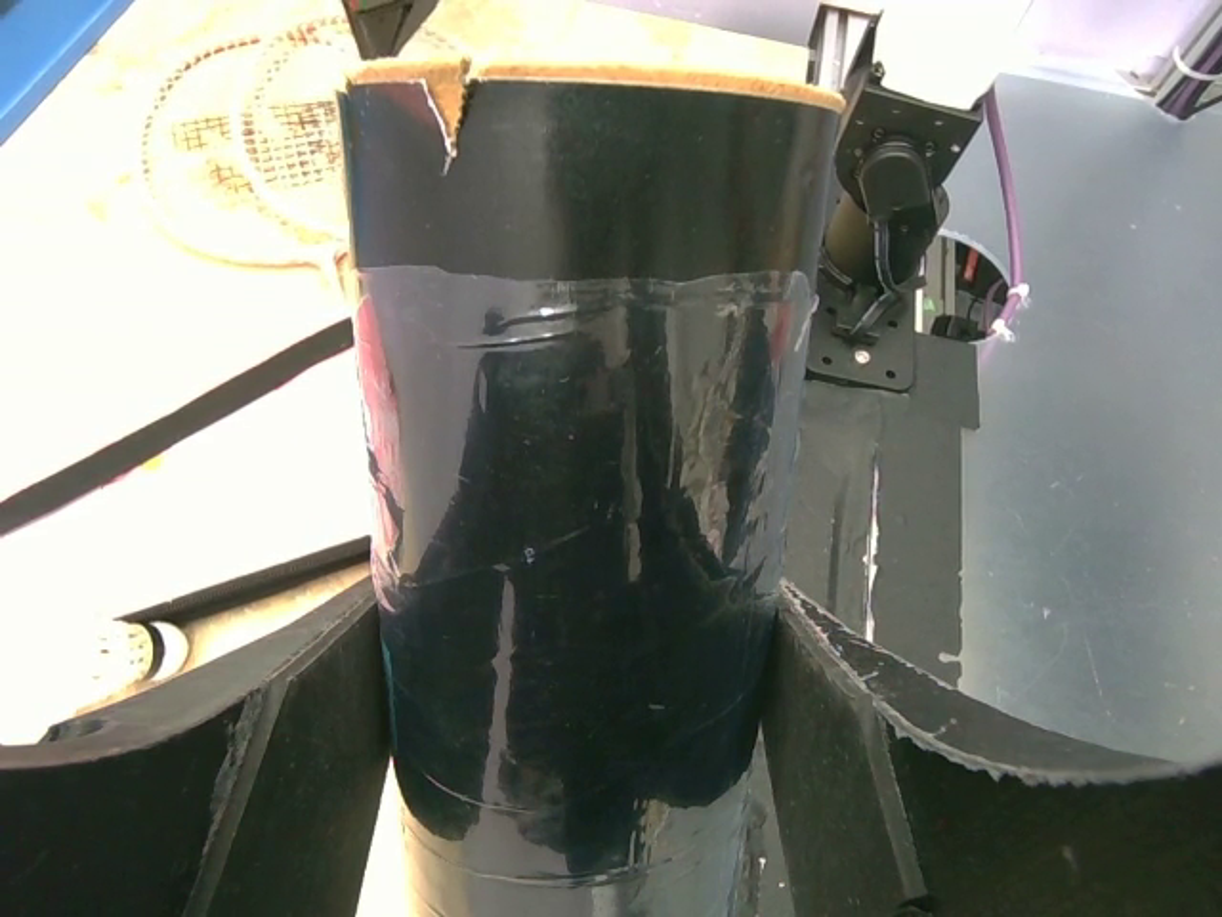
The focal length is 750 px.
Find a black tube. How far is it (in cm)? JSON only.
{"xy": [583, 316], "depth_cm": 8.0}
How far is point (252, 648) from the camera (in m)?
0.100
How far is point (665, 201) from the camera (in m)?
0.078
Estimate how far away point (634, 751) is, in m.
0.101
